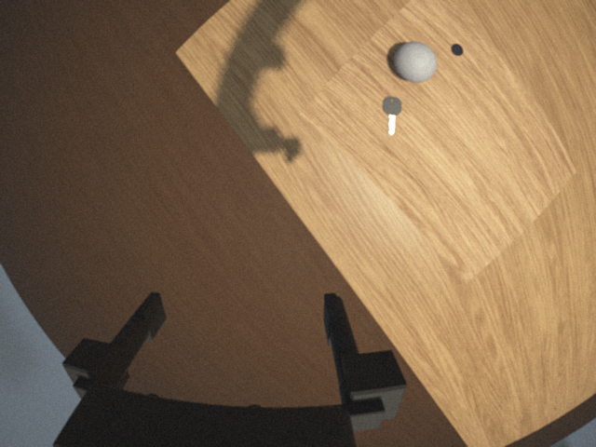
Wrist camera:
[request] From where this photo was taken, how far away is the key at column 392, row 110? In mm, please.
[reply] The range from the camera to the key at column 392, row 110 is 351 millimetres.
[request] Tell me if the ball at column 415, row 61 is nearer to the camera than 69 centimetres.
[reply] Yes
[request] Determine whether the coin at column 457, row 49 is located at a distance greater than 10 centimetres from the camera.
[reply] Yes
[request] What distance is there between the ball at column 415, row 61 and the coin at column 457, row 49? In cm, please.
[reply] The ball at column 415, row 61 and the coin at column 457, row 49 are 10 centimetres apart.
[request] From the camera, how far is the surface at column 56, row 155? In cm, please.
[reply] The range from the camera to the surface at column 56, row 155 is 143 centimetres.
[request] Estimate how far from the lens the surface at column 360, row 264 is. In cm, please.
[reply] The surface at column 360, row 264 sits 45 centimetres from the camera.
